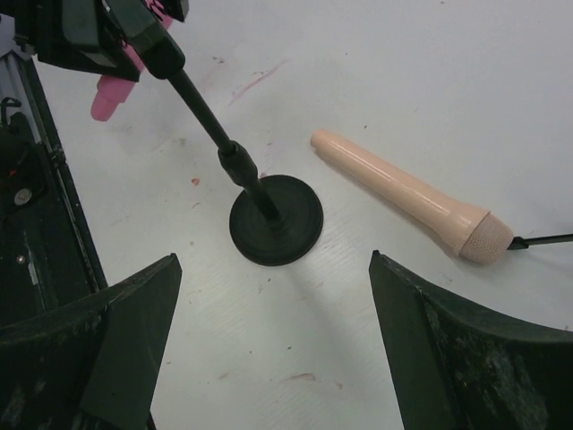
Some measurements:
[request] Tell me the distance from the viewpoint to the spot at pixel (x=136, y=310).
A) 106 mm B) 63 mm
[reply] A
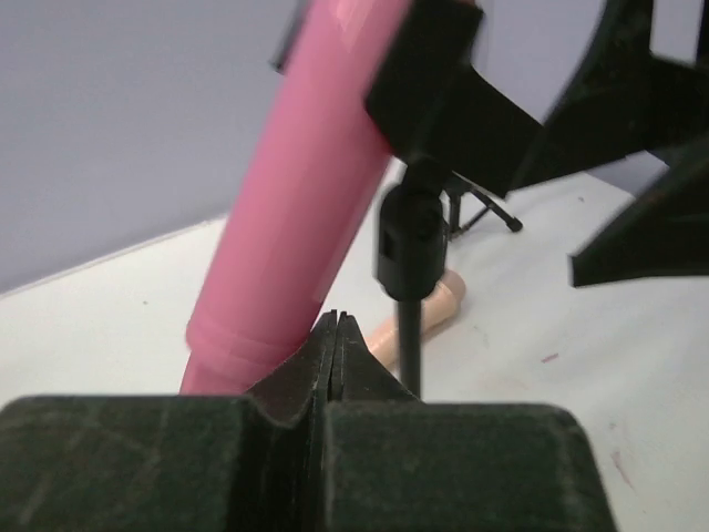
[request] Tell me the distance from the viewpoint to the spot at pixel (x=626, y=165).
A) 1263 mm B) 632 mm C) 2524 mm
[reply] B
